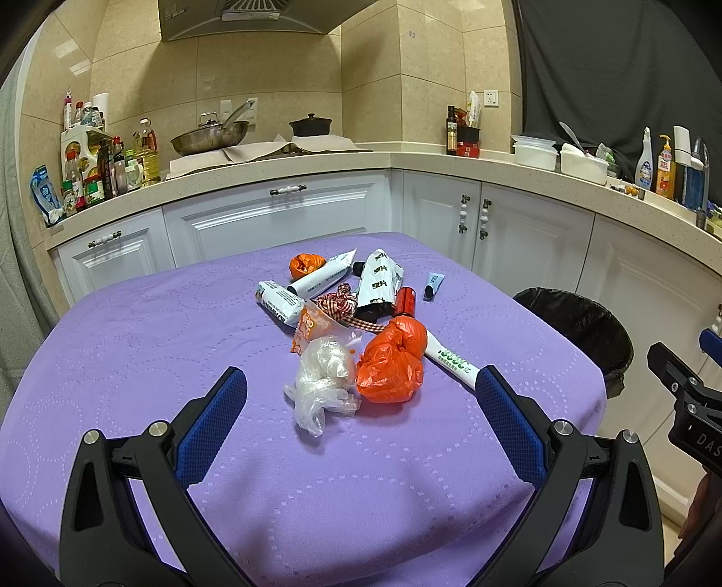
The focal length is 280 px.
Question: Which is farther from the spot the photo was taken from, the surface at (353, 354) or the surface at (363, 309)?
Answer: The surface at (363, 309)

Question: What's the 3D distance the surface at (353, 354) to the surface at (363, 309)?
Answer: Approx. 2.3 inches

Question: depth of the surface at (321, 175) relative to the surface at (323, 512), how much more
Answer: Approx. 28.4 inches

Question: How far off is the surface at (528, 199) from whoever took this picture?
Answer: Approx. 23.4 inches

